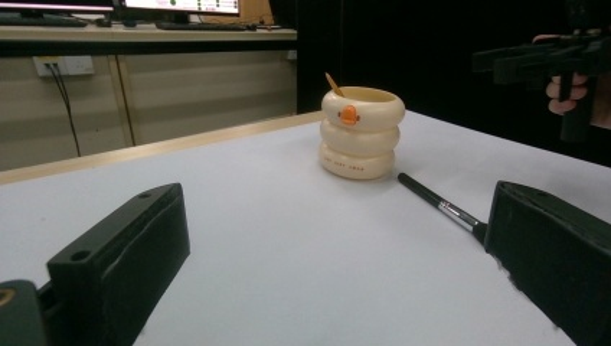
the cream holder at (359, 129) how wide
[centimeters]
Just about 9.7 cm.
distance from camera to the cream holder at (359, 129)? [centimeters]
35.9 cm.
